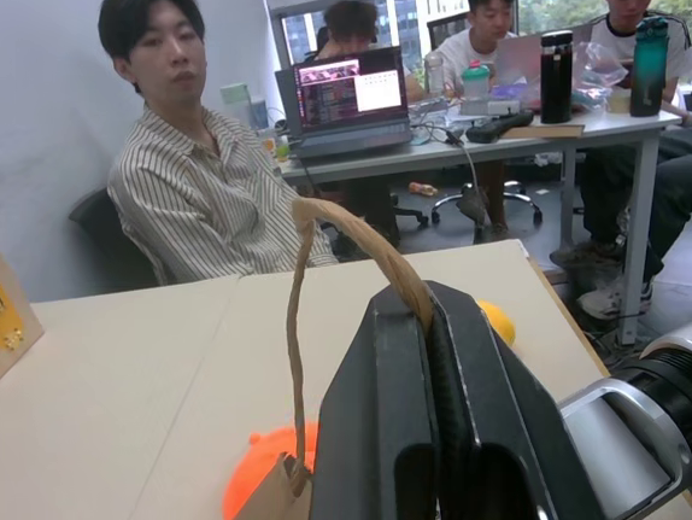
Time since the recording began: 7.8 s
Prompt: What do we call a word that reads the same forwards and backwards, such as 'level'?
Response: A word that reads the same both ways is called a palindrome.

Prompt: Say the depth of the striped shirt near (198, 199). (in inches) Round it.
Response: 38

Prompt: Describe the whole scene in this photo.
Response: A dark gripper holds a brown twisted handle above a pale table, with an orange object and a yellow object nearby. A person in a striped shirt sits beyond the table. Behind them, other people sit at a cluttered desk with laptops and bottles, near windows.

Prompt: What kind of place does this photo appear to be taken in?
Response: An office or workroom

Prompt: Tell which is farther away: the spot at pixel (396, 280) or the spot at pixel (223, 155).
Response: spot at pixel (223, 155)

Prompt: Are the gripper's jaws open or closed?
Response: Closed, on a twisted handle

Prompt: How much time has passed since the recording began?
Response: It has been 7.8 seconds since the recording began.

